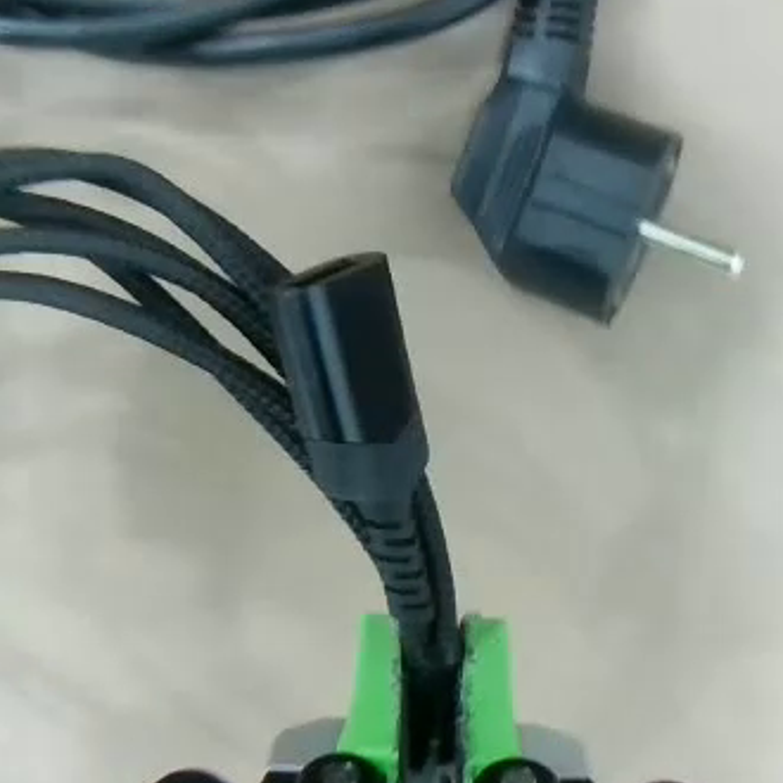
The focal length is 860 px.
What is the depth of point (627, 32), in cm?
15.6
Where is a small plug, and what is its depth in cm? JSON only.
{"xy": [561, 181], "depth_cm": 13.8}
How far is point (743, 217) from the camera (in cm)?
17.1
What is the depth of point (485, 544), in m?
0.196
